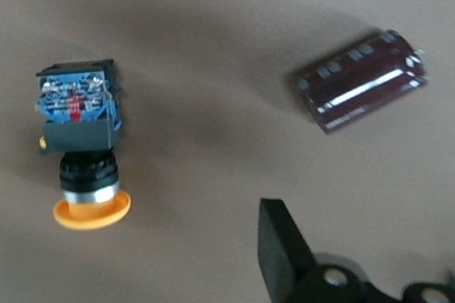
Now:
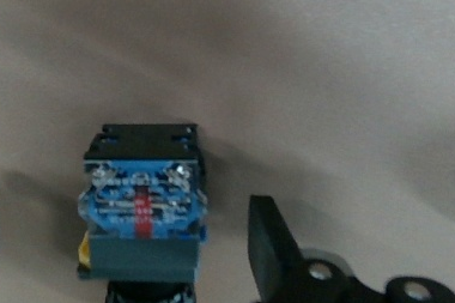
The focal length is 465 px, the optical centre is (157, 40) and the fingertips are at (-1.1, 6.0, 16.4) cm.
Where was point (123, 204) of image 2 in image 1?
[61, 102]
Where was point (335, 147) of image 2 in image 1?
[202, 65]
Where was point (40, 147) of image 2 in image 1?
[12, 80]
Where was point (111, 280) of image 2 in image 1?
[60, 154]
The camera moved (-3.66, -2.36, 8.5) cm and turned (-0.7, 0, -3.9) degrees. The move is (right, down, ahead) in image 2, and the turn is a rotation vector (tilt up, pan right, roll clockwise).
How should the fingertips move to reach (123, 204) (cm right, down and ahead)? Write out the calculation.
In image 1: (61, 102)
Lens distortion: small
Corrected for the turn = (61, 102) rotated by (0.7, 0, 3.9) degrees = (57, 90)
Shift in y = 90 - 204 = -114 px
Pixels from centre = 90 - 40 = 50 px
Depth = (focal length × move down - pixels from centre × move ahead) / shift = (465 × (-2.36) - 50 × 8.5) / (-114) = (-1097.4 - 425) / (-114) = -1522.4 / (-114) = 13.4 cm
Right of the camera = (x - centre x) × depth / focal length = (123 - 157) × 13.4 / 465 = -1.0 cm
Down from the camera = (y - centre y) × depth / focal length = (204 - 40) × 13.4 / 465 = 4.7 cm
Offset = (right, down, depth) - fingertips = (-1.0, 4.7, 13.4) - (-1.1, 6.0, 16.4) = (0.1, -1.3, -3.0) cm
Between the fingers? maybe
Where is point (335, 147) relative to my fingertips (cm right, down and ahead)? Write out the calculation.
In image 1: (202, 65)
Lens distortion: small
Corrected for the turn = (202, 65) rotated by (0.7, 0, 3.9) degrees = (200, 62)
Shift in x = 200 - 335 = -135 px
Pixels from centre = 200 - 157 = 43 px
Depth = (focal length × move right - pixels from centre × move ahead) / shift = (465 × (-3.66) - 43 × 8.5) / (-135) = (-1701.9 - 365.5) / (-135) = -2067.4 / (-135) = 15.3 cm
Right of the camera = (x - centre x) × depth / focal length = (335 - 157) × 15.3 / 465 = 5.9 cm
Down from the camera = (y - centre y) × depth / focal length = (147 - 40) × 15.3 / 465 = 3.5 cm
Offset = (right, down, depth) - fingertips = (5.9, 3.5, 15.3) - (-1.1, 6.0, 16.4) = (7.0, -2.5, -1.1) cm
Between the fingers? no
